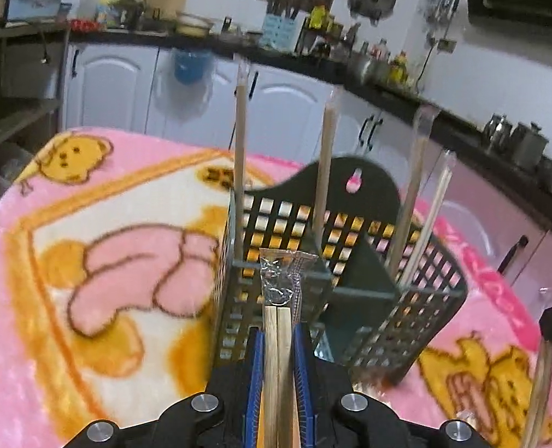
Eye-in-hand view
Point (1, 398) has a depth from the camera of 151 millimetres.
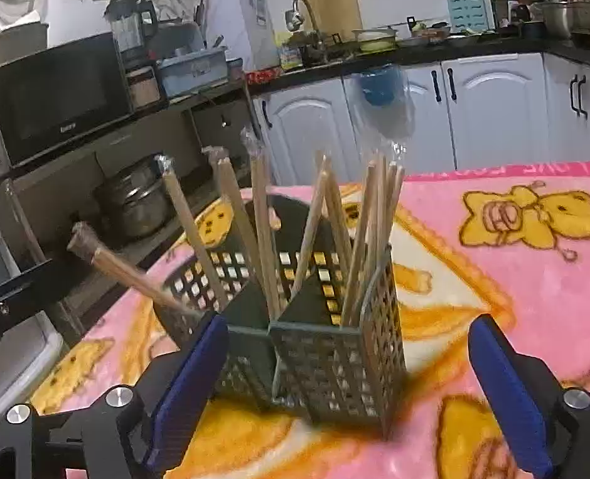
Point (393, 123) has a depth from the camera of 1492 millimetres.
